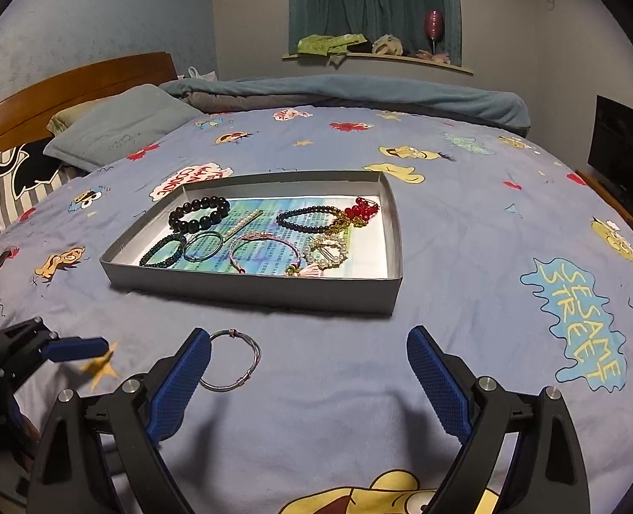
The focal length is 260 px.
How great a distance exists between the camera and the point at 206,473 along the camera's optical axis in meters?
0.095

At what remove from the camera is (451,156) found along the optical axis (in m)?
0.475

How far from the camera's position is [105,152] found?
60.1cm

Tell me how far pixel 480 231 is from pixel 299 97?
3.399 ft

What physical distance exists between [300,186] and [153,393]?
0.991 ft

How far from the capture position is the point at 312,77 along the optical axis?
3.234 feet

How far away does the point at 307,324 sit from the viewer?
17.9 centimetres

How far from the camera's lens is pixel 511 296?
0.179 meters

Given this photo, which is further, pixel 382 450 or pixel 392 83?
pixel 392 83

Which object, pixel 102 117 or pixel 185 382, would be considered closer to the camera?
pixel 185 382

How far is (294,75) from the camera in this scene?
73.83 inches

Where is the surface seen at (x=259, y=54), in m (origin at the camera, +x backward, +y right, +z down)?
(-1.777, -0.482, -1.806)

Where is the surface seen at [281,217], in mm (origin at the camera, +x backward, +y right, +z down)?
(-298, -40, -46)

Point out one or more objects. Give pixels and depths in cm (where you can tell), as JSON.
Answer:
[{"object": "thin silver wire bangle", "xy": [231, 361]}, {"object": "soft blue cartoon bedspread", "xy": [480, 246], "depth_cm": 23.3}]

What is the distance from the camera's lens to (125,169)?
538 millimetres

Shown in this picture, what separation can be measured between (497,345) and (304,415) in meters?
0.139

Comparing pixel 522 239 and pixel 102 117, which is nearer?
pixel 522 239

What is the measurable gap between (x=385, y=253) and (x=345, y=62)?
2.210m
